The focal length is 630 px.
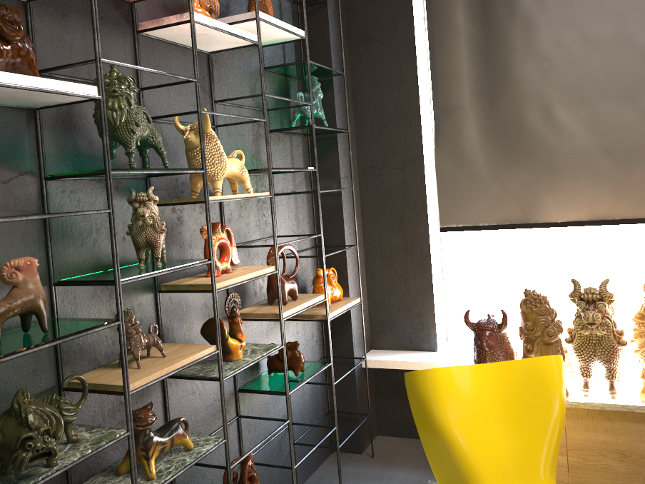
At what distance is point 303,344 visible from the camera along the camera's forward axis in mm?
3640

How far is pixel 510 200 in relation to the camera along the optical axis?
3668 mm

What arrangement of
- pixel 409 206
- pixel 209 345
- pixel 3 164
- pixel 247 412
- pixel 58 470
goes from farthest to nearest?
1. pixel 409 206
2. pixel 247 412
3. pixel 209 345
4. pixel 3 164
5. pixel 58 470

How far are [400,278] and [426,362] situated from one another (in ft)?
1.77

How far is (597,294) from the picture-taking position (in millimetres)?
2916

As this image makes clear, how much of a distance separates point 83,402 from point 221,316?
0.99 meters

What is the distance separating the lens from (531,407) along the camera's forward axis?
8.23 ft

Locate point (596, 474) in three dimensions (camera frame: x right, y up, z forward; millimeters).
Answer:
(1298, -1099, 3052)

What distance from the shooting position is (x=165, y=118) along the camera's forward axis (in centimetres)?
256

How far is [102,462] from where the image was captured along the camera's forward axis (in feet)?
7.26

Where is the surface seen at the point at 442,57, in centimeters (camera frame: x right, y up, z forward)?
(72, 111, 372)

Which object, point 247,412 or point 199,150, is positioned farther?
point 247,412

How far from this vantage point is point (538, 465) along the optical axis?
8.06 ft

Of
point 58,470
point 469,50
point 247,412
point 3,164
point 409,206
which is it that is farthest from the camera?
point 409,206

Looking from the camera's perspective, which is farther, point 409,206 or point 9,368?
point 409,206

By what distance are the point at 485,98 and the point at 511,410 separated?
1.89 m

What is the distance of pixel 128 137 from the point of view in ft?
6.74

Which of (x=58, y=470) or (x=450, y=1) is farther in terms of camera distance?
(x=450, y=1)

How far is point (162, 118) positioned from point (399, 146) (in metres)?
1.76

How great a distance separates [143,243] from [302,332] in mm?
1674

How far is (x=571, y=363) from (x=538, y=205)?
2.92 feet

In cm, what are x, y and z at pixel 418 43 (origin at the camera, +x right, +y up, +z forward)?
(59, 123, 383)

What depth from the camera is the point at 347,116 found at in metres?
3.66
